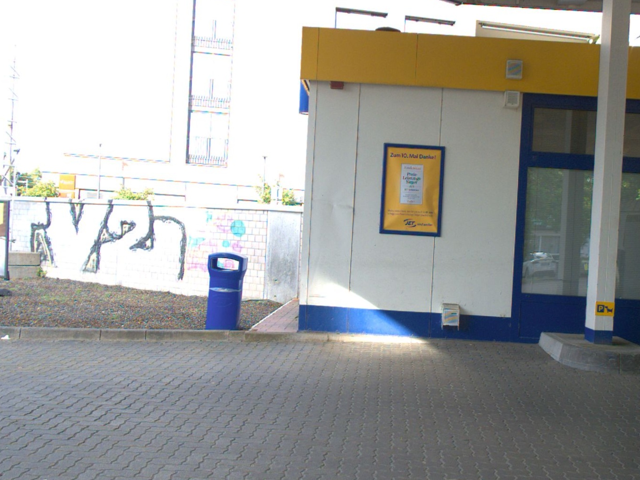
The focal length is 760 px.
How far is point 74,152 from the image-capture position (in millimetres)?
39163

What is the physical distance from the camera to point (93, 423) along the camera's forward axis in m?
5.96

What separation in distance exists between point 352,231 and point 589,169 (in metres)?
2.97

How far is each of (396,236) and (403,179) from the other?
66 cm

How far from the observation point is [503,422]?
5.92 metres

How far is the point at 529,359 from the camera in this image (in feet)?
27.2

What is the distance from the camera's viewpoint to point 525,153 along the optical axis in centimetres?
912

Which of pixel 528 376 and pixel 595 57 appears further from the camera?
pixel 595 57

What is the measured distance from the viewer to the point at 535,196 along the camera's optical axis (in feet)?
30.0

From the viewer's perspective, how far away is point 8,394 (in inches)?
269

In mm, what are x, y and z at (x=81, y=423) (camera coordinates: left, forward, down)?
(1809, 5966, 1334)

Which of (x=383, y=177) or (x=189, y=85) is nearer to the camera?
(x=383, y=177)

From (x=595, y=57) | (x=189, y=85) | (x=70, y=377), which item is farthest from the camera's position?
(x=189, y=85)

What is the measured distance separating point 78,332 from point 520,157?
5.74 m

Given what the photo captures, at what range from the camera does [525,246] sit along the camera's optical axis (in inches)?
359

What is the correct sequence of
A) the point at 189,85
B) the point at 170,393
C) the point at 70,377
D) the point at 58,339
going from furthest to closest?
1. the point at 189,85
2. the point at 58,339
3. the point at 70,377
4. the point at 170,393

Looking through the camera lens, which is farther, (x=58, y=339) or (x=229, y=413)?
(x=58, y=339)

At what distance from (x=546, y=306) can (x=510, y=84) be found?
259 centimetres

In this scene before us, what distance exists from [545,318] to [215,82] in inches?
1313

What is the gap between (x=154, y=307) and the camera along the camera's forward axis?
12607 mm

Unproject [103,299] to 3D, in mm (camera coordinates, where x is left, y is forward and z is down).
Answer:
(3670, 13316, 967)

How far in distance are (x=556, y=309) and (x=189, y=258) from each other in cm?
855

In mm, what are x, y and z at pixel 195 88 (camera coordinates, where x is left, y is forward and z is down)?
(6399, 40092, -7427)
